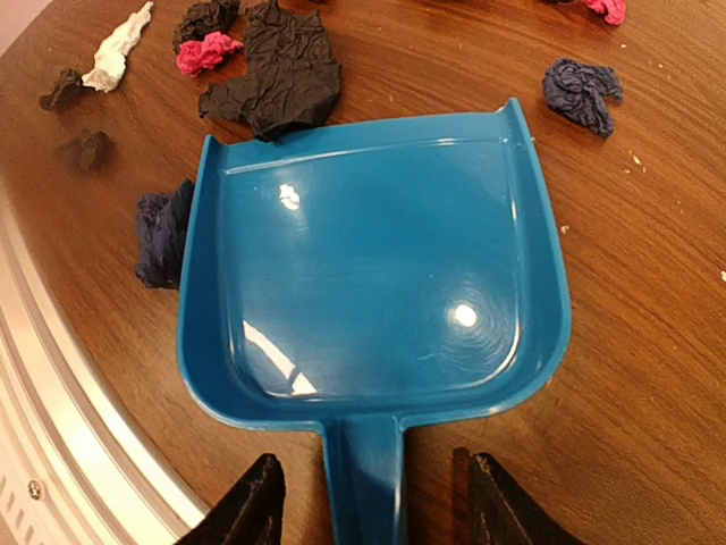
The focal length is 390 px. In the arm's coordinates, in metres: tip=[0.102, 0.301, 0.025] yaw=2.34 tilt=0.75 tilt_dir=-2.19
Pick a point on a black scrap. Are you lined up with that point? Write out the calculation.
Black scrap: at (288, 91)
Going straight down, the gripper lands at: (376, 474)
Offset right in the picture ≈ -0.033 m
Offset up in the picture ≈ 0.137 m
Picture right, in the arm's axes = (cos(yaw), sin(yaw)) = (cos(2.34), sin(2.34)) = (-0.696, 0.718)
Picture up, in the arm's axes = (-sin(yaw), cos(yaw)) = (-0.718, -0.696)
Move = offset right * picture right + offset up * picture up = -0.033 * (-0.696, 0.718) + 0.137 * (-0.718, -0.696) = (-0.075, -0.119) m
New position = tip + move = (0.102, 0.301) + (-0.075, -0.119) = (0.027, 0.182) m
Distance to move = sqrt((-0.075)^2 + (-0.119)^2) = 0.141 m
Lined up (within 0.02 m)? 0.141 >= 0.02, so no
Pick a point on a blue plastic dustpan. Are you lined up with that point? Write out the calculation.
Blue plastic dustpan: at (374, 283)
Going straight down, the gripper lands at: (376, 474)
Offset right in the picture ≈ -0.001 m
Offset up in the picture ≈ 0.058 m
Picture right, in the arm's axes = (cos(yaw), sin(yaw)) = (cos(2.34), sin(2.34)) = (-0.696, 0.718)
Picture up, in the arm's axes = (-sin(yaw), cos(yaw)) = (-0.718, -0.696)
Move = offset right * picture right + offset up * picture up = -0.001 * (-0.696, 0.718) + 0.058 * (-0.718, -0.696) = (-0.041, -0.041) m
New position = tip + move = (0.102, 0.301) + (-0.041, -0.041) = (0.061, 0.260) m
Distance to move = sqrt((-0.041)^2 + (-0.041)^2) = 0.058 m
Lined up (within 0.02 m)? 0.058 >= 0.02, so no
